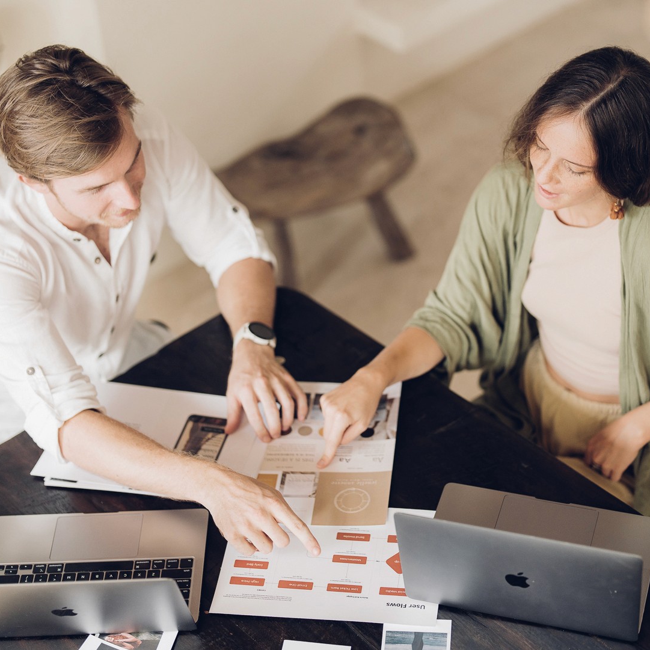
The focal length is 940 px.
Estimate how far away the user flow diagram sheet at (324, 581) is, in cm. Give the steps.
Opposite edges: (210, 604), (438, 604)
Actual size ≈ 31.7 cm
Size in pixels = 438 - 210 = 228 px
Distance from the camera = focal length * actual size / size in pixels = 940 * 31.7 / 228 = 130.7 cm
